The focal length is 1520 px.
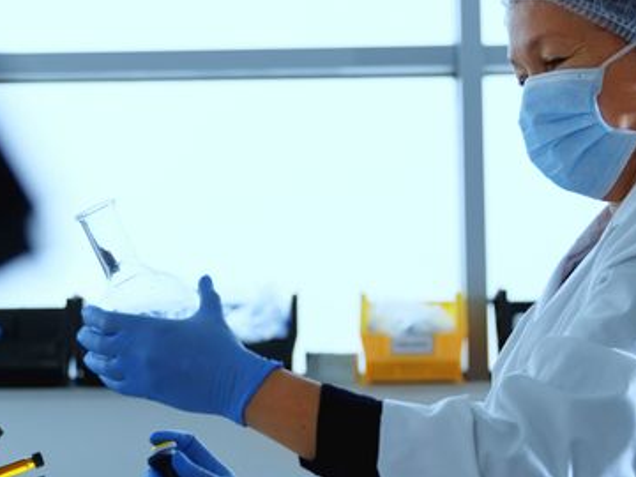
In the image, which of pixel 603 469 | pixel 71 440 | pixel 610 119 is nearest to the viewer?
pixel 603 469

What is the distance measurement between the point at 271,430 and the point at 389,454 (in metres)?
0.12

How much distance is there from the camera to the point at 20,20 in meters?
3.23

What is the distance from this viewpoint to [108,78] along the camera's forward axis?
3223mm

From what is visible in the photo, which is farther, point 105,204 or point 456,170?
point 456,170

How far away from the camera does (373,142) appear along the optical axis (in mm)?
3235

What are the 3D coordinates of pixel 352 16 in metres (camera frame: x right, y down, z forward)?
(0.07, -0.47, 3.25)

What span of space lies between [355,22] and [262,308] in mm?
661

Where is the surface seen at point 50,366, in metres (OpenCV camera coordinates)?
(-0.53, 0.25, 2.97)

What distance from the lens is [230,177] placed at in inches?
127

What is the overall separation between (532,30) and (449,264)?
157cm

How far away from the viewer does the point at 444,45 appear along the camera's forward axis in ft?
10.5

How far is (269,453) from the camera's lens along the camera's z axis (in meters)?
2.96

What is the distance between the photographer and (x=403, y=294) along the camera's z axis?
321 centimetres

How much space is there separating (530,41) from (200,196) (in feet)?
5.24

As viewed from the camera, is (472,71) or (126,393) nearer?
(126,393)

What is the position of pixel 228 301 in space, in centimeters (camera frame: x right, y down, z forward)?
(-18, 13, 308)

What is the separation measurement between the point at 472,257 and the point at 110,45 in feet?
2.92

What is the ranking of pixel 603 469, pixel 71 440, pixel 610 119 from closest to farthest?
1. pixel 603 469
2. pixel 610 119
3. pixel 71 440

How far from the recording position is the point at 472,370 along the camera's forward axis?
3119 mm

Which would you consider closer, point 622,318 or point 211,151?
point 622,318

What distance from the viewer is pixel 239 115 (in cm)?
323

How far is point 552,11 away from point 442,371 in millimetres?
1453
